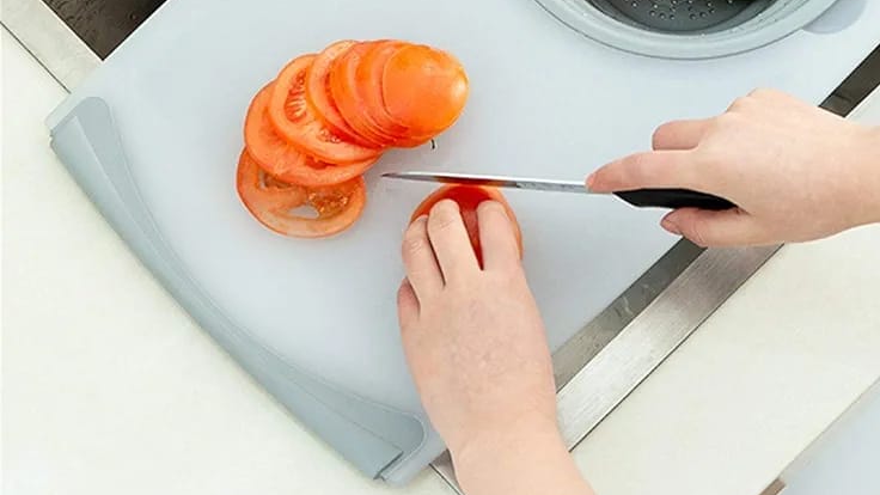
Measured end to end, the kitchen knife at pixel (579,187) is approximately 17.4 cm.
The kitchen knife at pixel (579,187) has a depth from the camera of 115.7 cm.
